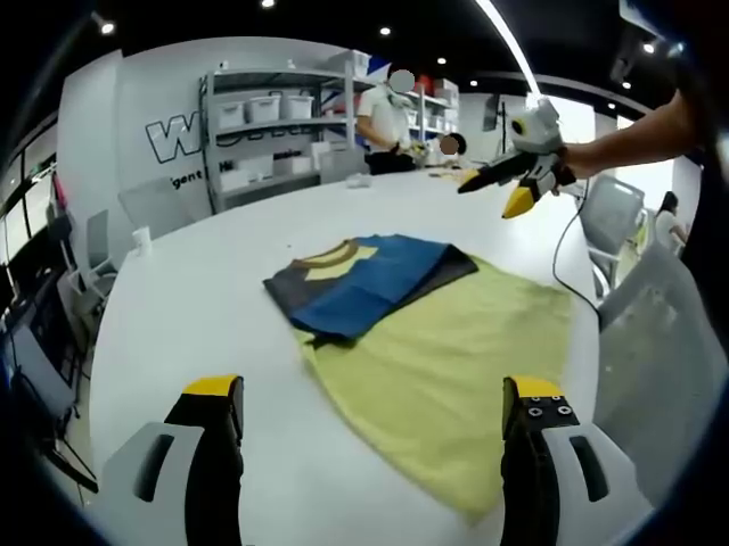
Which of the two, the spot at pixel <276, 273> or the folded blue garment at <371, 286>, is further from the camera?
The spot at pixel <276, 273>.
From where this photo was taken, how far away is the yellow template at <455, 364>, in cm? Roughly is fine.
23 cm.
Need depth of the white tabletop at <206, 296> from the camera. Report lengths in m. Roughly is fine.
0.35 m.
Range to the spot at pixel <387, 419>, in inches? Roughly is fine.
7 in.
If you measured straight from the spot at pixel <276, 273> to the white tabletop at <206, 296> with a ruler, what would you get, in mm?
134 mm.
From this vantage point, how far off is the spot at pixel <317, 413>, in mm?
187 mm.
